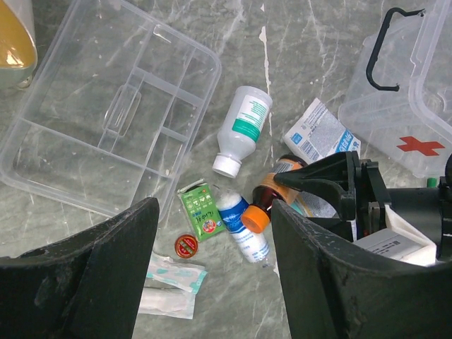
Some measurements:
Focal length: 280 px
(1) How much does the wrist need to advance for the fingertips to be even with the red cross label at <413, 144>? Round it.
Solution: ~7 in
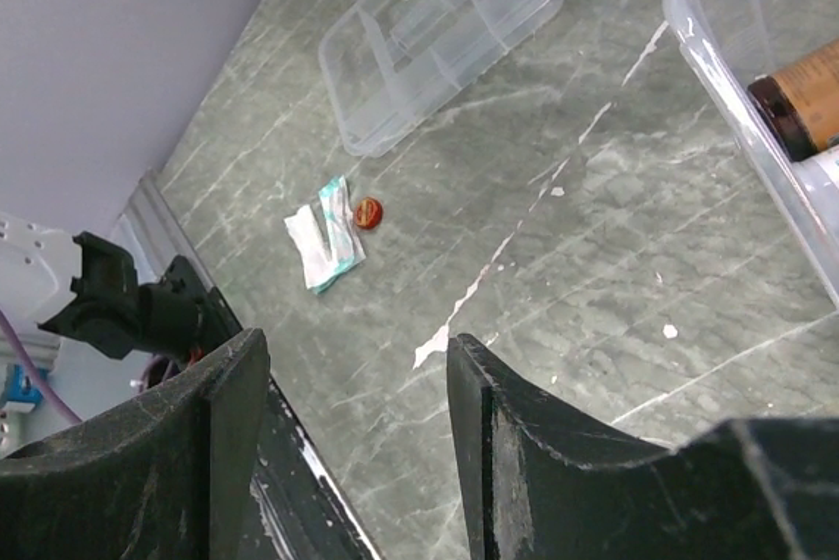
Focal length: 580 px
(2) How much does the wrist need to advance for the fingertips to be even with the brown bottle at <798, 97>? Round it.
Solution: ~5 in
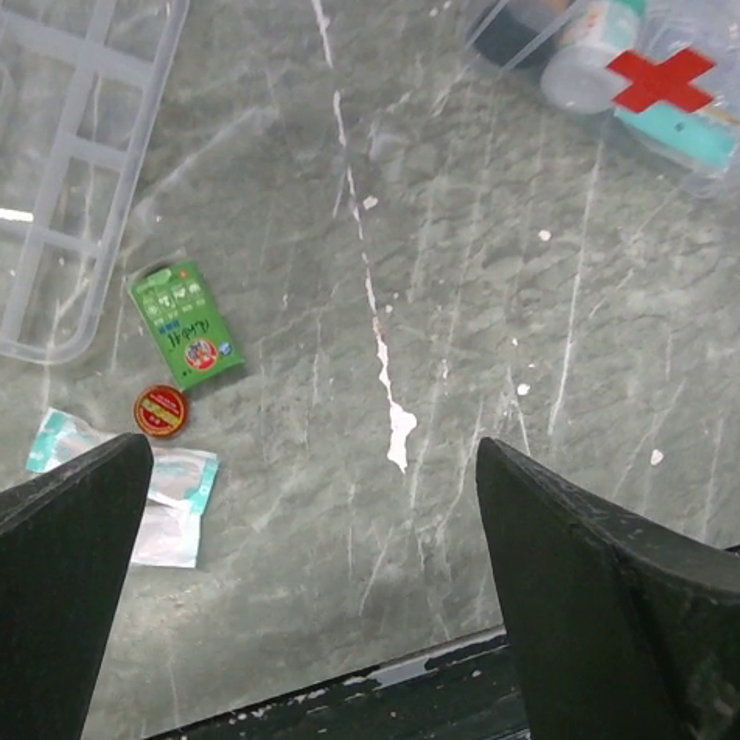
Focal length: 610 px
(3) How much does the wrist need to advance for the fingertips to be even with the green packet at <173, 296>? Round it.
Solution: ~5 in
